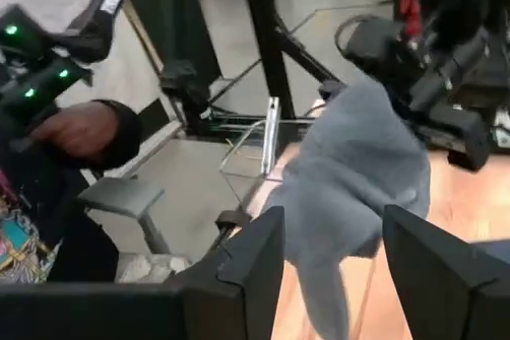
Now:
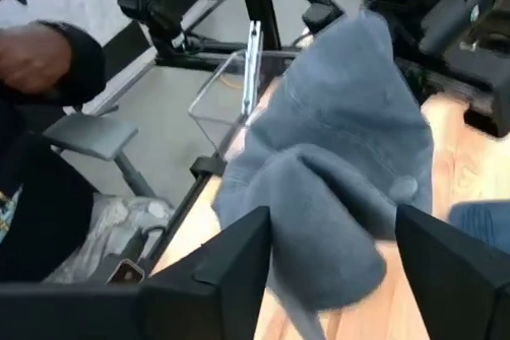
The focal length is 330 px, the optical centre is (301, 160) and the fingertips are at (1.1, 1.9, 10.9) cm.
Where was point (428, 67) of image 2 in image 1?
[417, 122]
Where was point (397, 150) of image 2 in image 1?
[401, 172]
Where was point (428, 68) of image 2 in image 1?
[417, 123]
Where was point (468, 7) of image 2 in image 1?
[443, 81]
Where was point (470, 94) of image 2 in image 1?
[449, 140]
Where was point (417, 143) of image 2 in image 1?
[416, 166]
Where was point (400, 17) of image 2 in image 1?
[394, 87]
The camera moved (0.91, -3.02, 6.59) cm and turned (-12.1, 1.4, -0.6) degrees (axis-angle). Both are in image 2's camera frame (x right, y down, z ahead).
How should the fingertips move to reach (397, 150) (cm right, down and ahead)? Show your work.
Match in image 1: (401, 172)
Lens distortion: small
Without the rotation = (401, 172) rotated by (12.1, -1.4, 0.6) degrees = (394, 103)
Shift in y = 103 - 150 = -47 px
Pixels from centre = 103 - 160 = -57 px
Depth = (focal length * move down - pixels from centre * move ahead) / shift = (330 * (-3.02) - (-57) * 6.59) / (-47) = (-996.6 - (-375.63)) / (-47) = -620.97 / (-47) = 13.2 cm
Right of the camera = (x - centre x) * depth / focal length = (397 - 301) * 13.2 / 330 = 3.8 cm
Down from the camera = (y - centre y) * depth / focal length = (150 - 160) * 13.2 / 330 = -0.4 cm
Offset = (right, down, depth) - fingertips = (3.8, -0.4, 13.2) - (1.1, 1.9, 10.9) = (2.7, -2.3, 2.3) cm
If I closed now, would that point be between the fingertips? no
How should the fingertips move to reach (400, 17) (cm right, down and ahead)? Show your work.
Match in image 1: (394, 87)
Lens distortion: small
Without the rotation = (394, 87) rotated by (12.1, -1.4, 0.6) degrees = (393, 11)
Shift in x = 393 - 400 = -7 px, too small to triangulate
Estimated depth ~ 21.0 cm
Right of the camera = (x - centre x) * depth / focal length = (400 - 301) * 21.0 / 330 = 6.3 cm
Down from the camera = (y - centre y) * depth / focal length = (17 - 160) * 21.0 / 330 = -9.1 cm
Offset = (right, down, depth) - fingertips = (6.3, -9.1, 21.0) - (1.1, 1.9, 10.9) = (5.2, -11.0, 10.1) cm
If I closed now, would that point be between the fingertips? no
